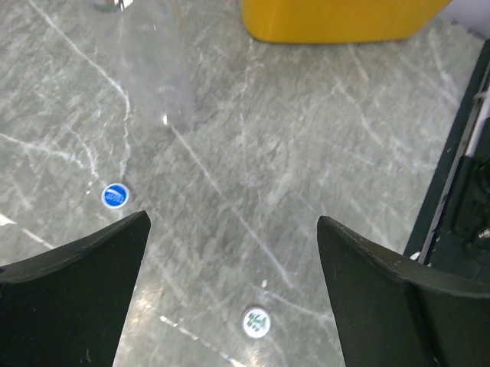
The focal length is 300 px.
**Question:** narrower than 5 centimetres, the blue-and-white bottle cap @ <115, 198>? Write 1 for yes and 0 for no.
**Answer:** 1

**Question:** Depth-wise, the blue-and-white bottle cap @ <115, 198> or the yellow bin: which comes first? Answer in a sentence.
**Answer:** The closer one is the blue-and-white bottle cap.

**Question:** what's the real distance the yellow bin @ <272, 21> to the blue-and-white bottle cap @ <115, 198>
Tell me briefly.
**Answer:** Around 29.2 centimetres.

